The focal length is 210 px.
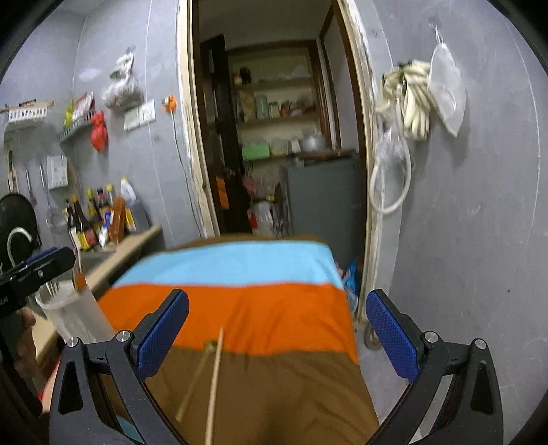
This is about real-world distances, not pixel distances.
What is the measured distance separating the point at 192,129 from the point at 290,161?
802mm

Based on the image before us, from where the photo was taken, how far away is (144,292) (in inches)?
15.17

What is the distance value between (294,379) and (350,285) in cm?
107.8

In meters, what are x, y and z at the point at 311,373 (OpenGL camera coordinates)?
(0.045, -0.178, -0.216)

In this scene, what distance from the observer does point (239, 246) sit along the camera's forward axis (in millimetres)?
522

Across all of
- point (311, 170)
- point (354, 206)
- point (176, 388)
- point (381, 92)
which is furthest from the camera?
point (354, 206)

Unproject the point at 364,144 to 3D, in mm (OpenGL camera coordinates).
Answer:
(373, 362, -772)

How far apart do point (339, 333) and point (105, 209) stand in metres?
1.061

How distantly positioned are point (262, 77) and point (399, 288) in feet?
6.967

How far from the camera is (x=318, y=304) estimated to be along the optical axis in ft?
1.105

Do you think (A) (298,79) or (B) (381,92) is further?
(A) (298,79)

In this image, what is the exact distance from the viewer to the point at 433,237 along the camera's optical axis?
0.571 meters

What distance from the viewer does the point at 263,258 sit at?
1.547 feet

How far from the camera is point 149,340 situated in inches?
2.50

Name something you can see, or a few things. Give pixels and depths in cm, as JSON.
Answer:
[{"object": "striped cloth tabletop", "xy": [274, 308], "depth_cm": 33.4}, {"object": "slim wooden chopstick", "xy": [214, 383], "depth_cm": 20.4}]

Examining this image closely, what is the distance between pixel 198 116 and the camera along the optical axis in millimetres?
721

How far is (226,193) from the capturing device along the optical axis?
5.270 ft

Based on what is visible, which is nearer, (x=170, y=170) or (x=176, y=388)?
(x=176, y=388)
